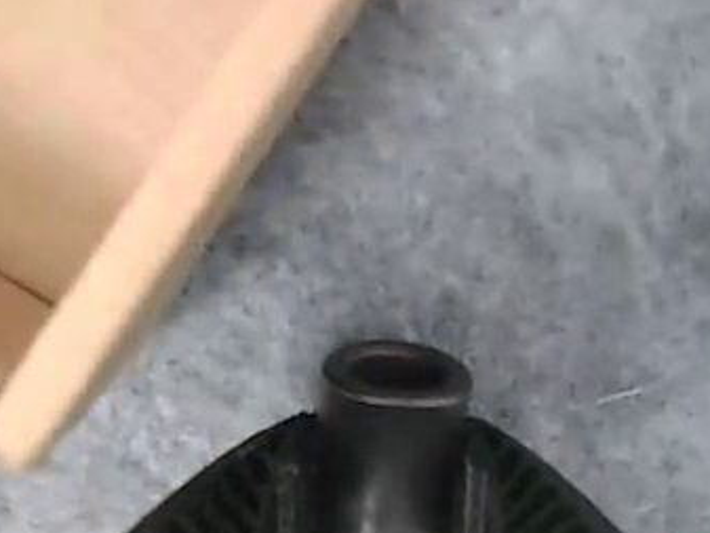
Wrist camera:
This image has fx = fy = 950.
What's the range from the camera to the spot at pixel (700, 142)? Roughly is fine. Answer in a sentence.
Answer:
The camera sees the spot at pixel (700, 142) at a depth of 5 inches.
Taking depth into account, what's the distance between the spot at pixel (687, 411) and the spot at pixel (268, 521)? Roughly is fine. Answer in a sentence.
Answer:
A straight line from the spot at pixel (687, 411) to the spot at pixel (268, 521) would be 2 inches long.
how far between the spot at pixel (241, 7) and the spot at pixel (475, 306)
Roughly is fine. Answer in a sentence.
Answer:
Between the spot at pixel (241, 7) and the spot at pixel (475, 306), the distance is 2 inches.
